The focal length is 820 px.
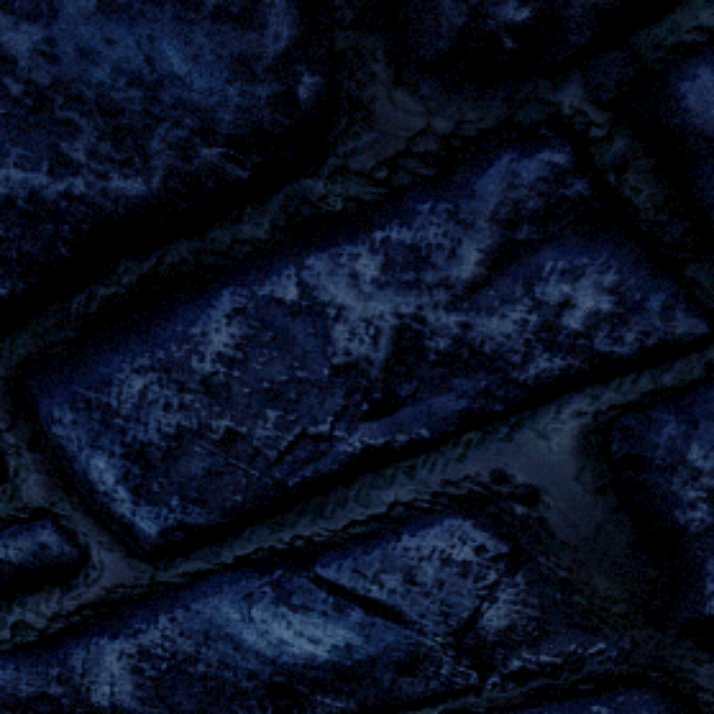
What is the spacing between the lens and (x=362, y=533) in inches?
56.1

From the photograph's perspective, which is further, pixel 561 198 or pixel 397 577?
pixel 397 577

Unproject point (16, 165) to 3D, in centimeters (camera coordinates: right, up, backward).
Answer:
(-48, 28, -124)

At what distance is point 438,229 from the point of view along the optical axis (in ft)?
3.67

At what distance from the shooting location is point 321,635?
156 centimetres

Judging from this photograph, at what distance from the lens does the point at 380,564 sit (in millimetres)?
1448

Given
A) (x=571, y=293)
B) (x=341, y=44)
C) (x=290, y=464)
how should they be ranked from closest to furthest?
(x=341, y=44), (x=571, y=293), (x=290, y=464)

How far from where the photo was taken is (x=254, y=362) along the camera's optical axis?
1.31 metres

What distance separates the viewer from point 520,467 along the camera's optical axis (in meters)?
1.28

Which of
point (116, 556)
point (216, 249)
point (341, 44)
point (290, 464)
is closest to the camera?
point (341, 44)

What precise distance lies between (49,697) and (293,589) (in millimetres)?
598

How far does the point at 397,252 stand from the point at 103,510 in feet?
2.38

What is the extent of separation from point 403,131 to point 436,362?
35 centimetres

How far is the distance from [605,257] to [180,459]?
0.77 metres

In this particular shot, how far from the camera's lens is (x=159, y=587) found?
160 centimetres

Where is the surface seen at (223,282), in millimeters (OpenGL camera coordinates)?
(-187, 117, -1251)

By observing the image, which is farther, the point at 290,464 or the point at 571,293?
the point at 290,464

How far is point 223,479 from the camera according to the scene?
1.44 meters

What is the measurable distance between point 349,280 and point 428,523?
0.44 metres

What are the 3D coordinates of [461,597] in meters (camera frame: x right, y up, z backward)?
(0.19, -0.39, -1.44)

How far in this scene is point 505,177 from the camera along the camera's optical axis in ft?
3.46

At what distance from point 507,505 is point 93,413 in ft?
2.23

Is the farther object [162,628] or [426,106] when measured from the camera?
[162,628]
